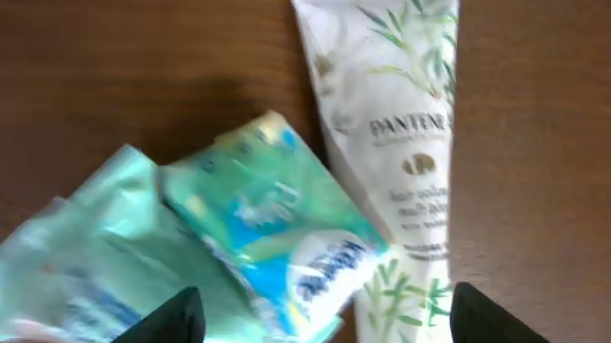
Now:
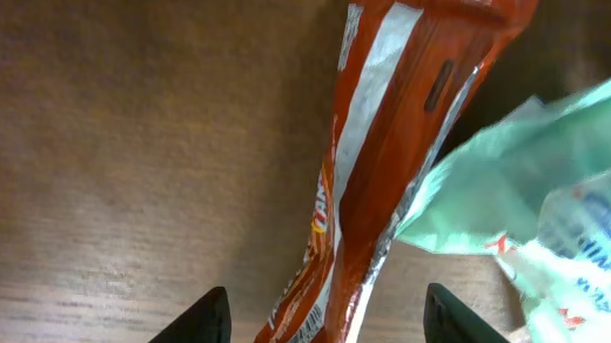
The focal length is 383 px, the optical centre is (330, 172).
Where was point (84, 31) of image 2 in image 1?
out of view
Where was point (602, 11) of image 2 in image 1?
[139, 124]
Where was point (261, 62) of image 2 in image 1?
out of view
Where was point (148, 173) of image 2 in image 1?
out of view
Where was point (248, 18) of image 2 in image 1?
out of view
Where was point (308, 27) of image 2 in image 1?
out of view
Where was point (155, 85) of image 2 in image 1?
out of view
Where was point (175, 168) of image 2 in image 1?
out of view
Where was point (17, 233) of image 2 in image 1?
out of view
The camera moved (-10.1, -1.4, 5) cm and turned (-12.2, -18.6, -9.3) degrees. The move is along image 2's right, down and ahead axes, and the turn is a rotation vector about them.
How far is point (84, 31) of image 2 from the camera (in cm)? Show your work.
Same point in image 1: out of view, so can't triangulate
Depth by eye ≈ 12.7 cm
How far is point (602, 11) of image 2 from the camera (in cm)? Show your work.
Same point in image 1: (139, 124)
Lens distortion: small
With the camera's turn undone = (139, 124) rotated by (12.2, 18.6, 9.3) degrees = (287, 26)
Shift in x = 287 - 602 = -315 px
Pixels from centre = 287 - 330 = -43 px
Depth = (focal length · move right - pixels from centre · move ahead) / shift = (383 · (-10.1) - (-43) · 5) / (-315) = (-3868.3 - (-215)) / (-315) = -3653.3 / (-315) = 11.6 cm
